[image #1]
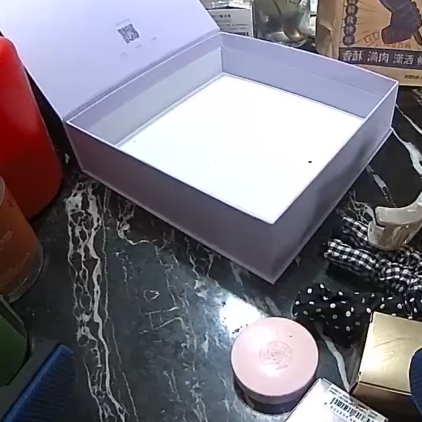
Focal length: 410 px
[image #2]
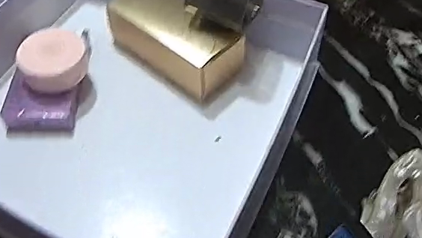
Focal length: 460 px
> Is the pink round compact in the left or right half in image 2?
left
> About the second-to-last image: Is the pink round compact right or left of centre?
right
